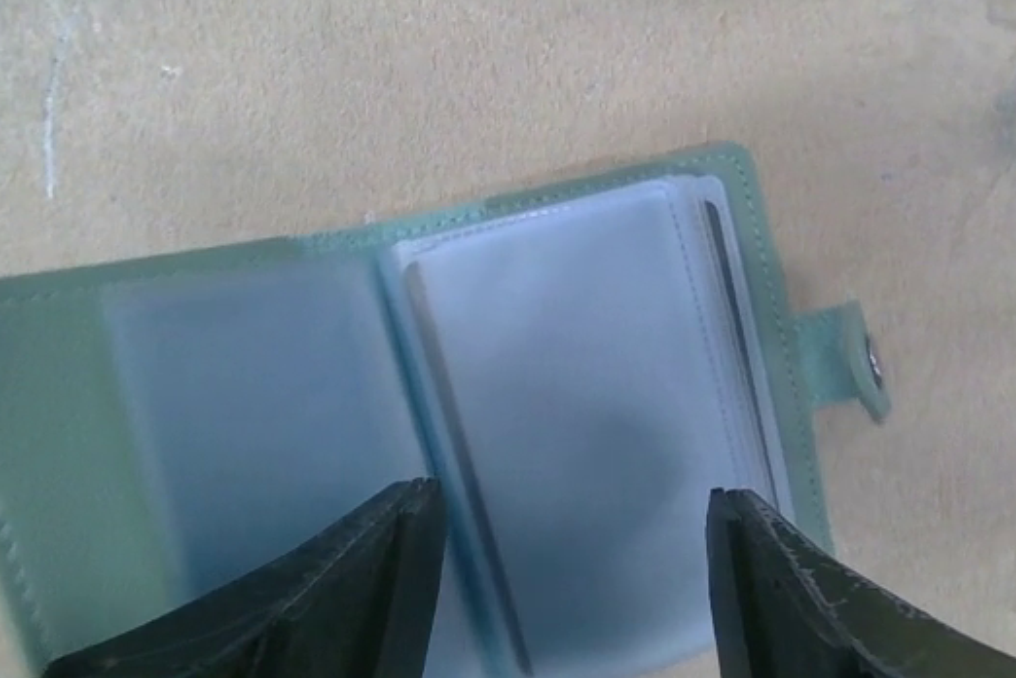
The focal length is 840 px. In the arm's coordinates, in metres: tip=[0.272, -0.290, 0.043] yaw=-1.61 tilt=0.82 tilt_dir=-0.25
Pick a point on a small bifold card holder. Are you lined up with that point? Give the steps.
Small bifold card holder: at (540, 347)
Spot straight below the gripper: (558, 483)
Error right in the image ≈ -0.004 m
Error up in the image ≈ 0.027 m
Image right, in the arm's axes = (cos(yaw), sin(yaw)) = (cos(-1.61), sin(-1.61)) = (-0.039, -0.999)
Image up, in the arm's axes = (-sin(yaw), cos(yaw)) = (0.999, -0.039)
Move = error right × image right + error up × image up = -0.004 × (-0.039, -0.999) + 0.027 × (0.999, -0.039) = (0.027, 0.003) m
Goal = tip + move = (0.272, -0.290) + (0.027, 0.003) = (0.299, -0.287) m
Distance to move = √(0.027² + 0.003²) = 0.027 m
Lined up (within 0.02 m)? 0.027 ≥ 0.02, so no
